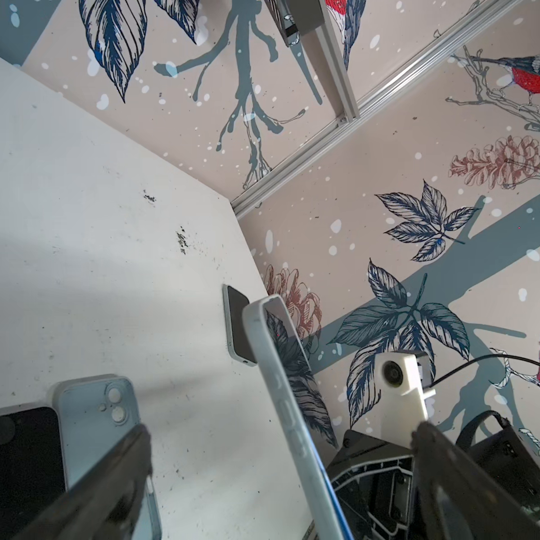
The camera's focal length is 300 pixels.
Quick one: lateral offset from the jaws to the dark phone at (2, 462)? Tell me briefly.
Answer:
For the dark phone at (2, 462): 195 mm to the left.
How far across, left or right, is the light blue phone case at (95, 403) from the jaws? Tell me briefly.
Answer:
Estimate: 176 mm to the left.
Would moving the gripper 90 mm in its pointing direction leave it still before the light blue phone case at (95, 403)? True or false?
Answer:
True
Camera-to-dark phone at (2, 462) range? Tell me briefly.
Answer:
Estimated at 214 mm.
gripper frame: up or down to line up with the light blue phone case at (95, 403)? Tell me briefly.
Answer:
It's down.
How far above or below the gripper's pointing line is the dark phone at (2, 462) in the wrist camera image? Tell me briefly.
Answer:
A correction of 126 mm down.
